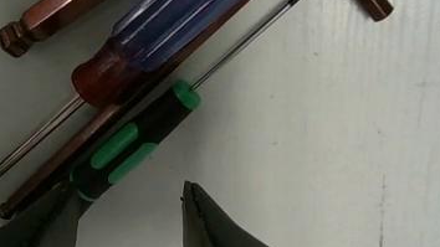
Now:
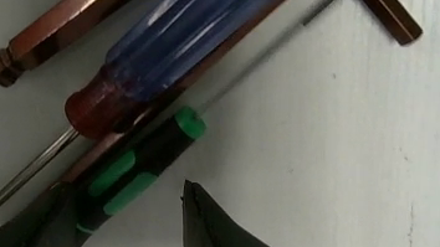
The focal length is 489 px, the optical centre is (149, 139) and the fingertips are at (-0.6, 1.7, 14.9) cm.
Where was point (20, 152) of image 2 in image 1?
[25, 122]
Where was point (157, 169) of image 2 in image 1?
[157, 138]
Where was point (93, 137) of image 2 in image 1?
[98, 105]
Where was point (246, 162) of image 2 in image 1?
[236, 134]
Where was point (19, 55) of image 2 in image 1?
[31, 26]
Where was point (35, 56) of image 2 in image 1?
[46, 28]
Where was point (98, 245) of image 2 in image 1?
[94, 217]
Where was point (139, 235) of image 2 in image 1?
[131, 213]
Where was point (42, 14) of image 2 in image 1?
out of view
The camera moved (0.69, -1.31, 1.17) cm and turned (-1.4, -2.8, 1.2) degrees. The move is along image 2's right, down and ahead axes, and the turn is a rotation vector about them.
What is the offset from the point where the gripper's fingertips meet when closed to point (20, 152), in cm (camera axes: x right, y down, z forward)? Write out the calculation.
Match in image 1: (25, 122)
Lens distortion: small
Corrected for the turn = (25, 122) rotated by (1.4, 2.8, -1.2) degrees = (50, 113)
Shift in y = 113 - 152 = -39 px
Pixels from centre = 113 - 139 = -26 px
Depth = (focal length * move down - pixels from centre * move ahead) / shift = (489 * (-1.31) - (-26) * 1.17) / (-39) = (-640.59 - (-30.42)) / (-39) = -610.17 / (-39) = 15.6 cm
Right of the camera = (x - centre x) * depth / focal length = (20 - 149) * 15.6 / 489 = -4.1 cm
Down from the camera = (y - centre y) * depth / focal length = (152 - 139) * 15.6 / 489 = 0.4 cm
Offset = (right, down, depth) - fingertips = (-4.1, 0.4, 15.6) - (-0.6, 1.7, 14.9) = (-3.5, -1.3, 0.7) cm
If I closed now, would that point be between the fingertips? maybe
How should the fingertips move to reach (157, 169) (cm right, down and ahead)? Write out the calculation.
Match in image 1: (157, 138)
Lens distortion: small
Corrected for the turn = (157, 138) rotated by (1.4, 2.8, -1.2) degrees = (181, 126)
Shift in y = 126 - 169 = -43 px
Pixels from centre = 126 - 139 = -13 px
Depth = (focal length * move down - pixels from centre * move ahead) / shift = (489 * (-1.31) - (-13) * 1.17) / (-43) = (-640.59 - (-15.21)) / (-43) = -625.38 / (-43) = 14.5 cm
Right of the camera = (x - centre x) * depth / focal length = (157 - 149) * 14.5 / 489 = 0.2 cm
Down from the camera = (y - centre y) * depth / focal length = (169 - 139) * 14.5 / 489 = 0.9 cm
Offset = (right, down, depth) - fingertips = (0.2, 0.9, 14.5) - (-0.6, 1.7, 14.9) = (0.8, -0.8, -0.4) cm
If I closed now, would that point be between the fingertips? yes
